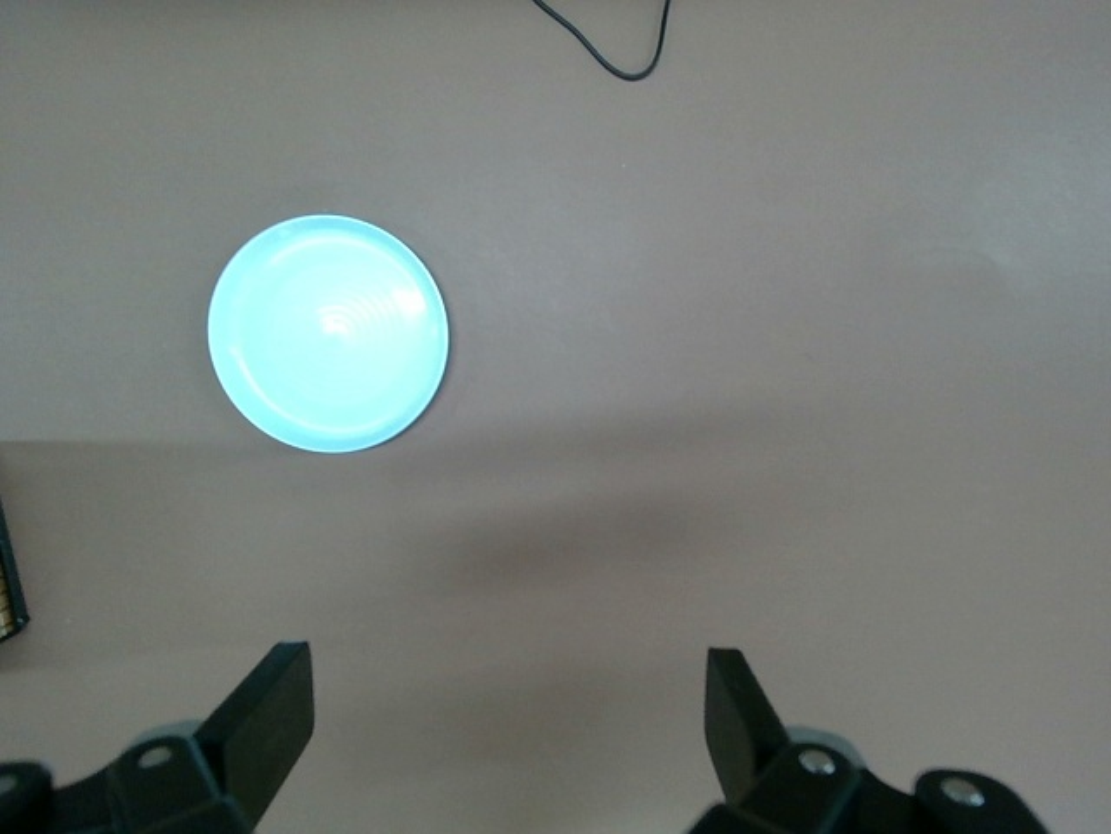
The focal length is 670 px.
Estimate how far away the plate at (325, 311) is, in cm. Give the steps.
Physical size ≈ 18.6 cm
Edge pixels: (209, 334), (447, 334)
Size in the image = 447 - 209 = 238 px
Distance = focal length × physical size / size in the image = 670 × 18.6 / 238 = 52.4 cm
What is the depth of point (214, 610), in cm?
56.3
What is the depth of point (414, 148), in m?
0.532
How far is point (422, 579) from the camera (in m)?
0.572
